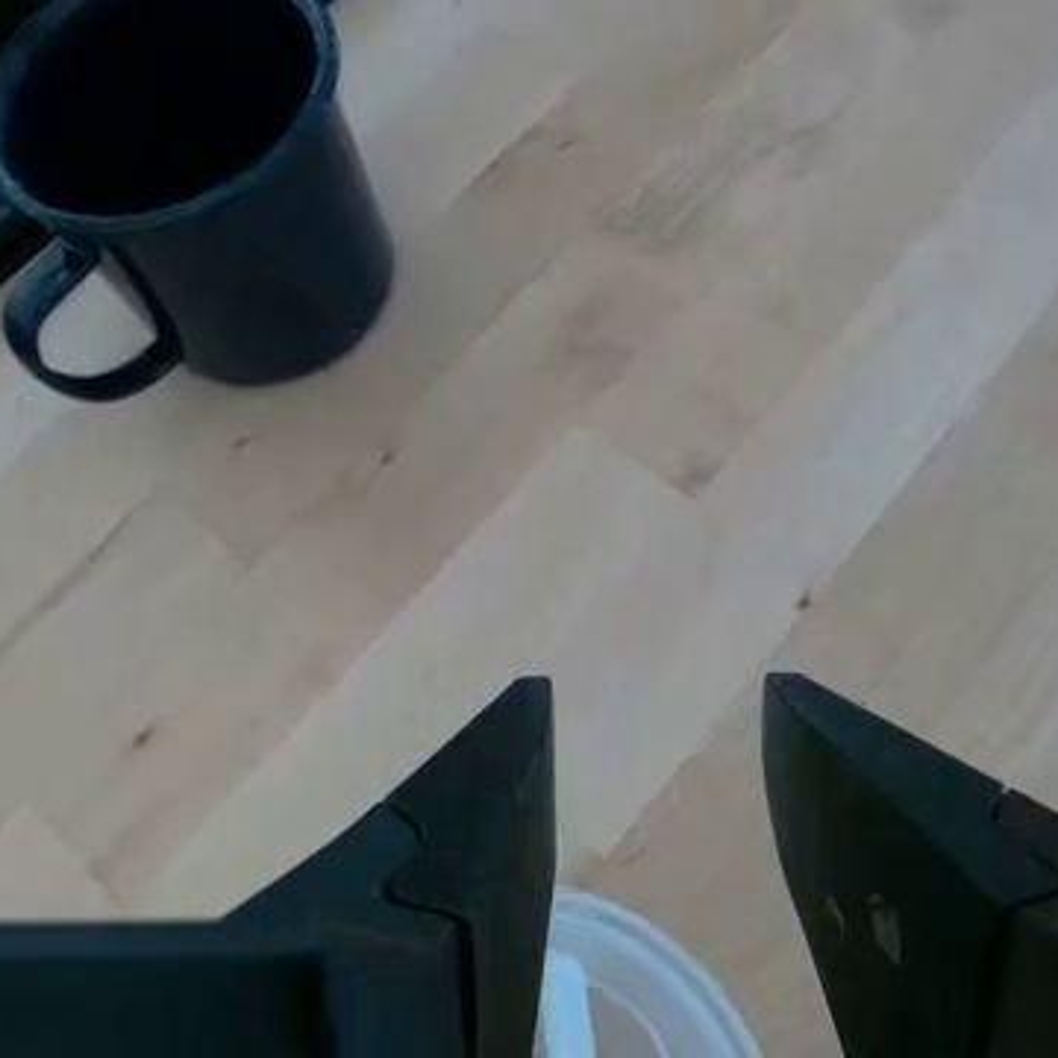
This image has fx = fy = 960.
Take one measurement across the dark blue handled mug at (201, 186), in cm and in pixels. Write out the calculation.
Actual size ~ 9.4 cm
Opposite edges: (22, 209), (363, 167)
Size in the image = sqrt((363 - 22)**2 + (209 - 167)**2) = 344 px
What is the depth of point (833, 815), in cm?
8.4
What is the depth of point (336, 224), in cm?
28.5
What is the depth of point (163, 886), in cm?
26.4
